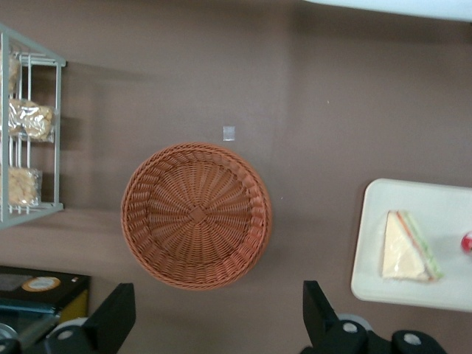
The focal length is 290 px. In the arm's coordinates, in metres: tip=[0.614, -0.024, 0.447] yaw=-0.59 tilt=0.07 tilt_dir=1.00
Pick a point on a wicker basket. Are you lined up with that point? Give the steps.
Wicker basket: pixel (197, 212)
Going straight down, the gripper lands at: (231, 186)
Offset right in the image ≈ -0.074 m
Offset up in the image ≈ -0.053 m
Image right, in the arm's axes = (cos(yaw), sin(yaw)) = (cos(-0.59), sin(-0.59)) = (0.831, -0.556)
Image up, in the arm's axes = (-sin(yaw), cos(yaw)) = (0.556, 0.831)
Move = offset right × image right + offset up × image up = -0.074 × (0.831, -0.556) + (-0.053) × (0.556, 0.831) = (-0.091, -0.003) m
Goal = tip + move = (0.614, -0.024) + (-0.091, -0.003) = (0.523, -0.027) m
Distance to move = √((-0.091)² + (-0.003)²) = 0.091 m
Lined up (within 0.02 m)? 0.091 ≥ 0.02, so no
